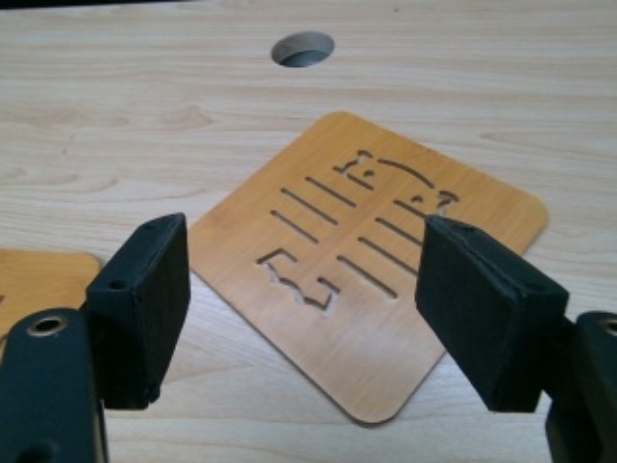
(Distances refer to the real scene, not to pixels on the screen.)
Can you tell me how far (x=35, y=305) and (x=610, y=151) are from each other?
312 millimetres

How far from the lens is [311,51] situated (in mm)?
341

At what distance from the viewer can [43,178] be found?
275 millimetres

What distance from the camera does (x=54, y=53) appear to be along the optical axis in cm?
37.9

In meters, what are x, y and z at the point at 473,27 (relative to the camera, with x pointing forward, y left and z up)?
(0.316, -0.119, 0.148)

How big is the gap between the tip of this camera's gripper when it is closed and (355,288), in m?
0.093

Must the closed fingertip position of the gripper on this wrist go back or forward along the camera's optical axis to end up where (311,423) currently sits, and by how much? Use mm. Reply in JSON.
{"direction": "forward", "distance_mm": 57}

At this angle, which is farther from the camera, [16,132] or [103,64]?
[103,64]

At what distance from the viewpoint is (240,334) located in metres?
0.194

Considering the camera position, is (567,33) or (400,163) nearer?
(400,163)

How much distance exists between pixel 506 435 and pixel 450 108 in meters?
0.185

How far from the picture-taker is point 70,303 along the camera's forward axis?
8.04 inches

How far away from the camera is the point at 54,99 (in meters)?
0.332

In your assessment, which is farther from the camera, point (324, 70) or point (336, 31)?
point (336, 31)

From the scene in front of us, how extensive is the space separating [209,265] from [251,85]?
0.511ft

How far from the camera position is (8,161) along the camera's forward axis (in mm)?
292

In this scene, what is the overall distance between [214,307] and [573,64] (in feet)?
0.875

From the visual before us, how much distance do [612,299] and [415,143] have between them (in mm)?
120

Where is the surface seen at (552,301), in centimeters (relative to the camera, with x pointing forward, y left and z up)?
(7.1, -3.9, -1.1)

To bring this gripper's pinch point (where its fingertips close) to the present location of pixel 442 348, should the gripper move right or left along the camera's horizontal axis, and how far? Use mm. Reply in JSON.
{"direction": "right", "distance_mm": 58}

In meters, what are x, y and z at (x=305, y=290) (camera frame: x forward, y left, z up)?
(0.202, 0.002, -0.028)

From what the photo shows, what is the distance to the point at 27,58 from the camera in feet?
1.247

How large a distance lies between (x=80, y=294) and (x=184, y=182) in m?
0.090

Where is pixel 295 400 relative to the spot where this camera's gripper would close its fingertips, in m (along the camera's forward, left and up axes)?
(0.062, 0.004, -0.064)

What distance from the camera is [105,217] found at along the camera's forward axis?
24.7 centimetres

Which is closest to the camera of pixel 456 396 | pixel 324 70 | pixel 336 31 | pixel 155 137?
pixel 456 396

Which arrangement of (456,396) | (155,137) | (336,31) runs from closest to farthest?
(456,396), (155,137), (336,31)
